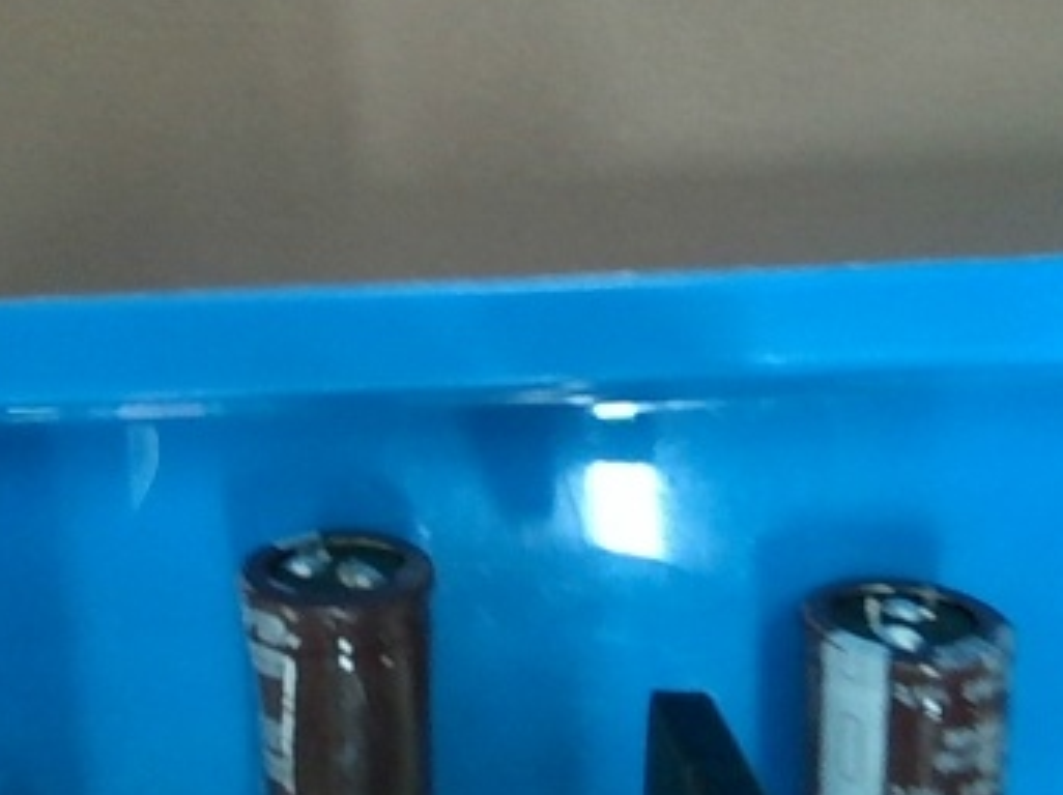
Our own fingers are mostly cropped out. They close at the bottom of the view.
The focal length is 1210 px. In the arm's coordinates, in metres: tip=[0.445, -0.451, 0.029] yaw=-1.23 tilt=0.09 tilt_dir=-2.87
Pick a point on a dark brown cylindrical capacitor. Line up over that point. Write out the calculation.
Dark brown cylindrical capacitor: at (334, 600)
Where the gripper would land: (295, 730)
Offset right in the picture ≈ 0.006 m
Offset up in the picture ≈ 0.019 m
Picture right, in the arm's axes = (cos(yaw), sin(yaw)) = (cos(-1.23), sin(-1.23)) = (0.334, -0.942)
Picture up, in the arm's axes = (-sin(yaw), cos(yaw)) = (0.942, 0.334)
Move = offset right * picture right + offset up * picture up = 0.006 * (0.334, -0.942) + 0.019 * (0.942, 0.334) = (0.020, 0.001) m
New position = tip + move = (0.445, -0.451) + (0.020, 0.001) = (0.465, -0.450) m
Length of the move = sqrt(0.020^2 + 0.001^2) = 0.02002 m
Lined up before moving (within 0.02 m)? 0.02002 >= 0.02, so no
